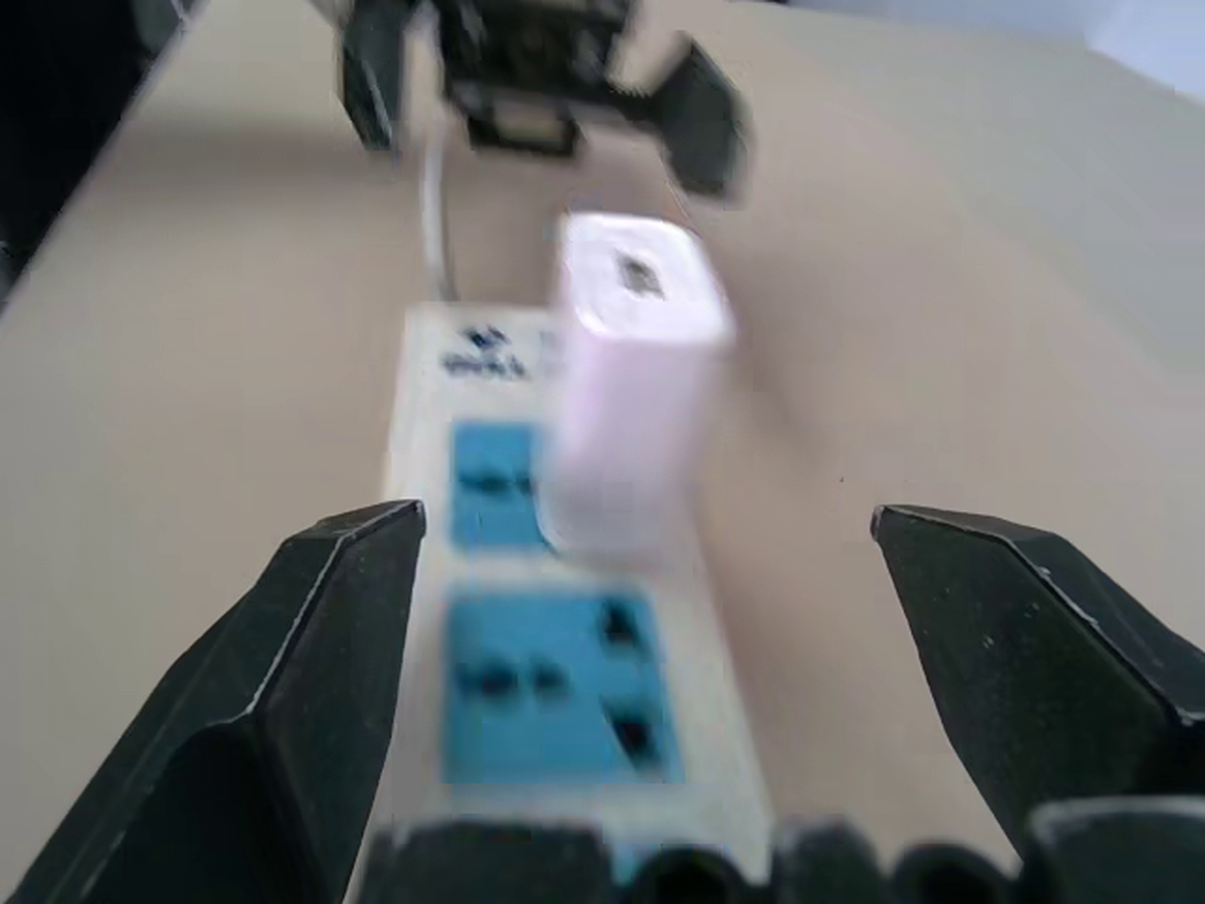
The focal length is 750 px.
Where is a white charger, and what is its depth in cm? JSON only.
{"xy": [642, 306], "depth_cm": 10.7}
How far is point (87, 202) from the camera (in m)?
0.236
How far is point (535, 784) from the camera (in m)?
0.097
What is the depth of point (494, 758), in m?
0.099
